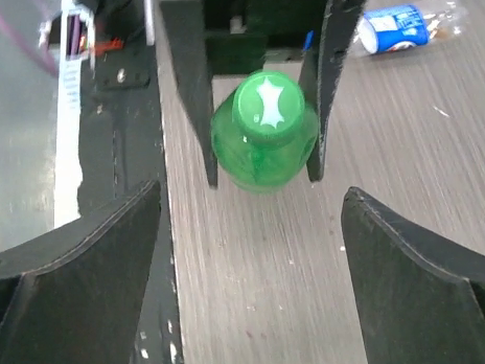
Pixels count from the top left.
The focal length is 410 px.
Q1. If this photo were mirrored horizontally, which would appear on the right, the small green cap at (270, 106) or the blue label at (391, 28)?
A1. the small green cap

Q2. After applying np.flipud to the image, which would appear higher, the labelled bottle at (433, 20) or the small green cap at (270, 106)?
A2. the small green cap

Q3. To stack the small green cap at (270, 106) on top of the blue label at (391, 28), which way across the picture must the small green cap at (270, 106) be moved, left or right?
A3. right

